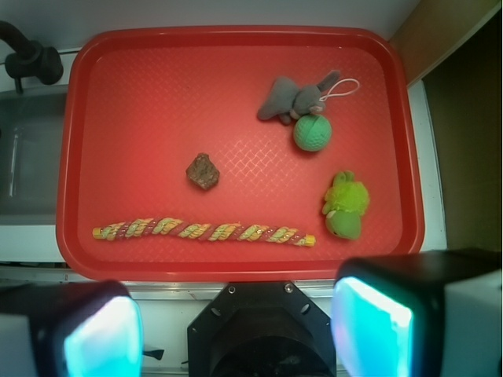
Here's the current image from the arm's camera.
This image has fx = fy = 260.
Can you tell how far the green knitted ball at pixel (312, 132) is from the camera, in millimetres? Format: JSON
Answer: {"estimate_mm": 279}
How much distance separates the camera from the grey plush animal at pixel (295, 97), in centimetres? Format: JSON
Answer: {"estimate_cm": 29.0}
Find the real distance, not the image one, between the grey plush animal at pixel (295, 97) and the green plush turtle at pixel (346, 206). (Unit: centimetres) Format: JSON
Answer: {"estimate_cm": 13.3}
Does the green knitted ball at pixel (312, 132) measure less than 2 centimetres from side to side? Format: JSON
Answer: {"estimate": false}
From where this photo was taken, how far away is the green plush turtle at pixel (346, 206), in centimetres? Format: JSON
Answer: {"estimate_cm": 27.1}
